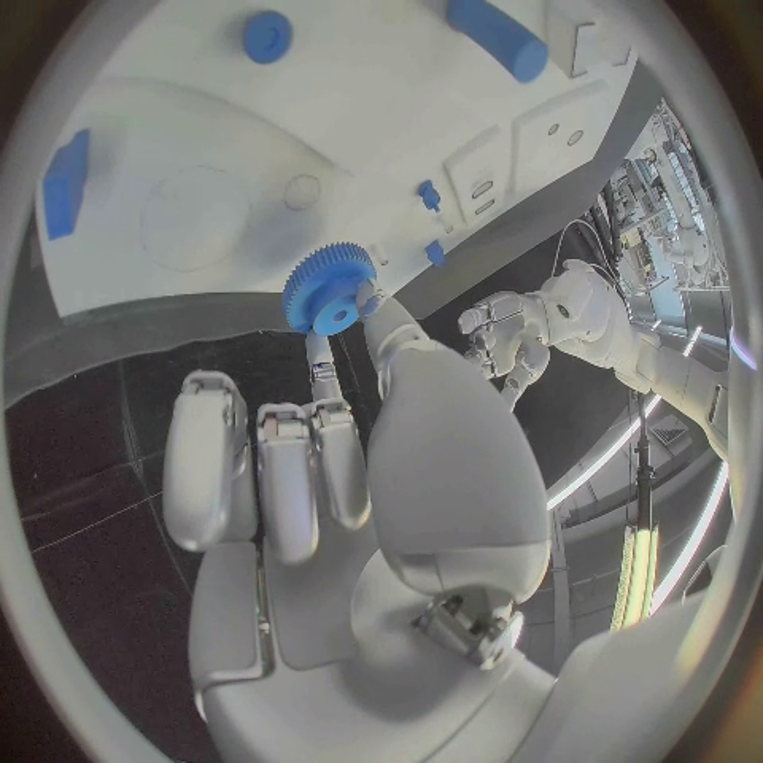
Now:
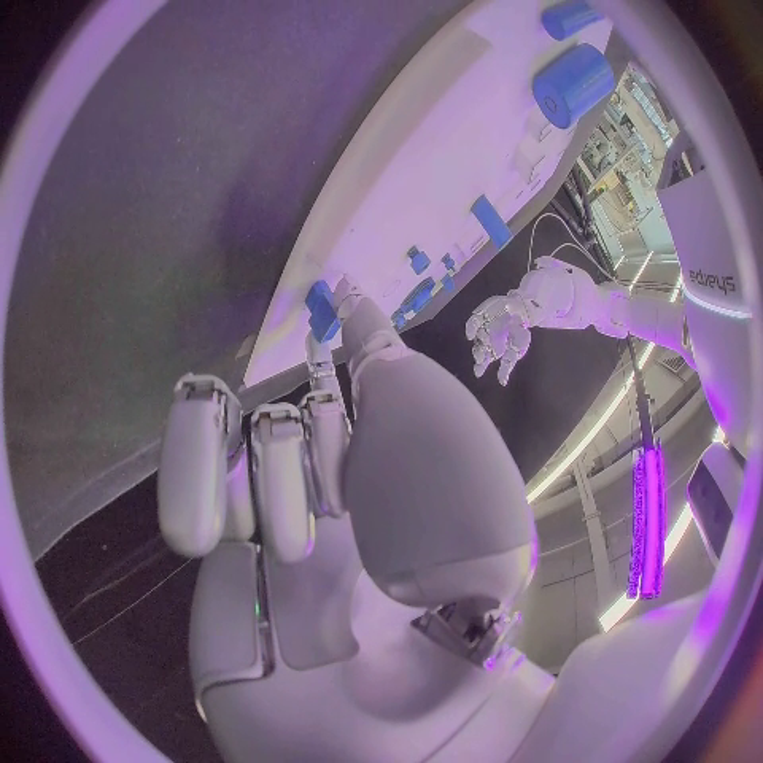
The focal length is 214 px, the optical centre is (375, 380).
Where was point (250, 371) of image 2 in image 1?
[67, 276]
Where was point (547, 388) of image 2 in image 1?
[538, 430]
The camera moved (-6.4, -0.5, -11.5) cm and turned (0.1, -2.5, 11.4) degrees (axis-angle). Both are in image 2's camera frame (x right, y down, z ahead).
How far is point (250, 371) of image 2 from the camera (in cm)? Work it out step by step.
Same point in image 1: (67, 276)
Lens distortion: too large to triangulate
Estimated depth ≈ 15.3 cm
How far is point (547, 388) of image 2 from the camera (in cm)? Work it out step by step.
Same point in image 1: (538, 430)
Lens distortion: too large to triangulate
Estimated depth ≈ 107.4 cm
